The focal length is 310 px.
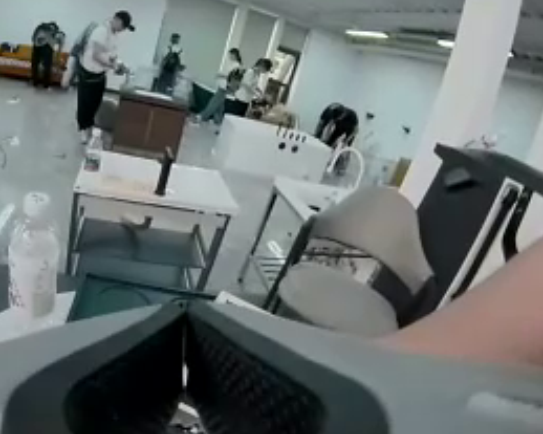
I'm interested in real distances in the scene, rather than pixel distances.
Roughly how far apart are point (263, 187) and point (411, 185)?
2.16m

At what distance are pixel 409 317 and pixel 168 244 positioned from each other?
43.52 inches

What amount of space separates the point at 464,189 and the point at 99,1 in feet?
16.80

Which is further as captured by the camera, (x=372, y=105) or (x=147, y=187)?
(x=372, y=105)

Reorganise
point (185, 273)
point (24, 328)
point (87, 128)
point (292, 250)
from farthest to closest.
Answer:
point (87, 128) > point (185, 273) > point (292, 250) > point (24, 328)

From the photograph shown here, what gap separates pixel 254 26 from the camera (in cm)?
420.9

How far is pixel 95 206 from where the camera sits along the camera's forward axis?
57.14 inches

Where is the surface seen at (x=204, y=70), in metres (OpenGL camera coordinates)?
(-0.987, 2.288, -4.520)

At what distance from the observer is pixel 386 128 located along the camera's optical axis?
520.6cm

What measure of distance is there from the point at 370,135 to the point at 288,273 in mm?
4584

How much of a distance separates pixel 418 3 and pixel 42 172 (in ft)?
16.26

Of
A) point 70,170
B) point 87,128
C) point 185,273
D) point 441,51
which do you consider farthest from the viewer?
point 441,51

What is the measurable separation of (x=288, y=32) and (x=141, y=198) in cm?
415.6

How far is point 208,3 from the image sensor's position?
13.294 feet

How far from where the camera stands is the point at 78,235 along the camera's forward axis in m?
1.31

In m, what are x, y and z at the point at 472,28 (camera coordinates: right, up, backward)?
(1.172, 0.958, -1.502)

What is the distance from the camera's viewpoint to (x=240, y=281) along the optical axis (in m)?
2.23

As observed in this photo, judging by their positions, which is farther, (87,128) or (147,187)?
(87,128)

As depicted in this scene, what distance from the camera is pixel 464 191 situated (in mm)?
1167

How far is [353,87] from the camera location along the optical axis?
4765mm

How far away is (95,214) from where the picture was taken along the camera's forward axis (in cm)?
147.9

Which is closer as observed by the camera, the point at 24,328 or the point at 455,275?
the point at 24,328

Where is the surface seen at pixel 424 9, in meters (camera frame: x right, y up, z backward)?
(2.291, 2.722, -3.811)
